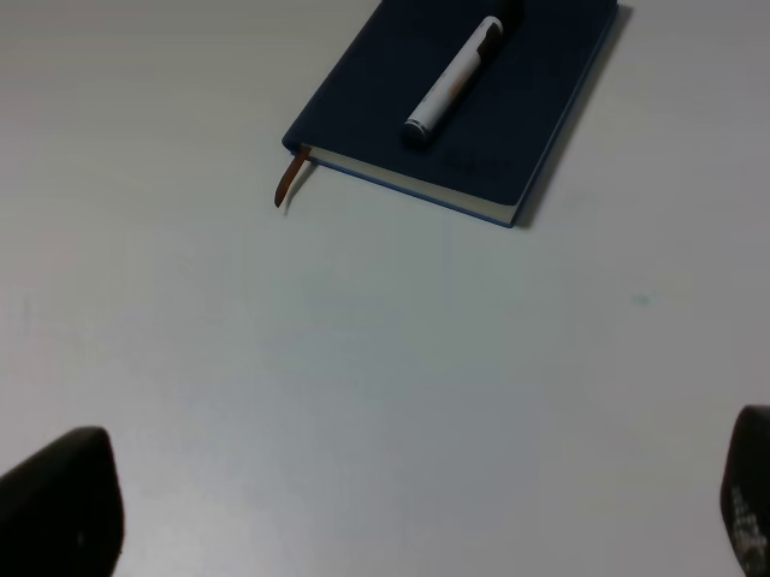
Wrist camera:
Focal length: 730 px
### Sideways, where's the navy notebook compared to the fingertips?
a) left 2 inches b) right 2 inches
b) right 2 inches

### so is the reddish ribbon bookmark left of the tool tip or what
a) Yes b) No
a) Yes

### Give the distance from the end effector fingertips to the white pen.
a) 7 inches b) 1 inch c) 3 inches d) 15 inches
d) 15 inches

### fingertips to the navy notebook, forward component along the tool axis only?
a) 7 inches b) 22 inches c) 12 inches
c) 12 inches

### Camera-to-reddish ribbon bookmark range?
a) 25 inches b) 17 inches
b) 17 inches

